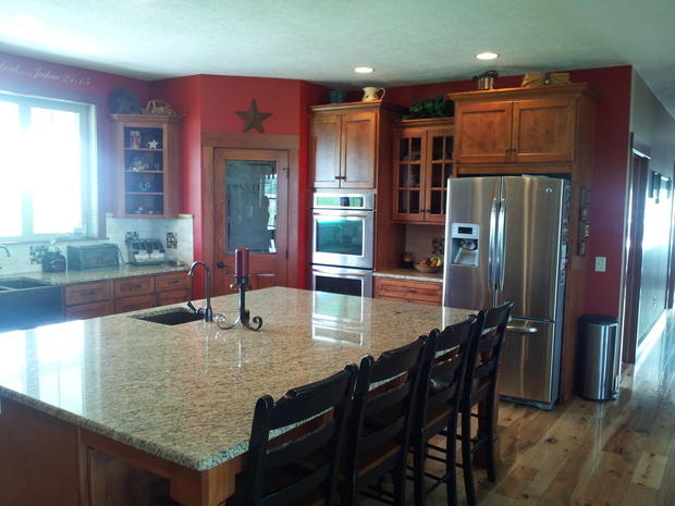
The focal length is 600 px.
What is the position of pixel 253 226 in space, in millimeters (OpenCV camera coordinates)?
(-778, -241, 5496)

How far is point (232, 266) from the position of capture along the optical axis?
5480 millimetres

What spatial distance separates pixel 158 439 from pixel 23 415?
2.58ft

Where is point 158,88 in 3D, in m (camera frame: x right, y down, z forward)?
(-1.69, -1.55, 5.63)

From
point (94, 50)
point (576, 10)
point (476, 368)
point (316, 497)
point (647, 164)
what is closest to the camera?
point (316, 497)

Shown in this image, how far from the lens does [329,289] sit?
5.55 m

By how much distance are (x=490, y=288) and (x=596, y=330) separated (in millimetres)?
918

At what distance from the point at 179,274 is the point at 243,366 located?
11.0ft

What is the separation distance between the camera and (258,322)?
2898 millimetres

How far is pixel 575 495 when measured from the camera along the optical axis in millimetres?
3035

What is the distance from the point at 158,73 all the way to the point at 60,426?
412 centimetres

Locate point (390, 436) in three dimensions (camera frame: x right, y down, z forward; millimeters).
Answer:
(191, 665, 2154)

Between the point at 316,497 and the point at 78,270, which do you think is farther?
the point at 78,270

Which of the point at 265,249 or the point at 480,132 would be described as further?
the point at 265,249

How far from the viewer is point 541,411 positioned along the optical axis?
14.0 feet

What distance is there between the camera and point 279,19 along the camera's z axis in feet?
11.9

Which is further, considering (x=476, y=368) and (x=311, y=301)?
(x=311, y=301)

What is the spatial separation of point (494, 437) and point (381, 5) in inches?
96.9

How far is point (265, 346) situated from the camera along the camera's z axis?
98.1 inches

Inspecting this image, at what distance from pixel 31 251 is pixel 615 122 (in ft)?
15.7

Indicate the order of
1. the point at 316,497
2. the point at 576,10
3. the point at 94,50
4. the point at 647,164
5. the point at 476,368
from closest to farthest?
the point at 316,497
the point at 476,368
the point at 576,10
the point at 94,50
the point at 647,164

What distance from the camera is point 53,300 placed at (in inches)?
173

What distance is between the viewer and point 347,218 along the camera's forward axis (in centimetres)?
538
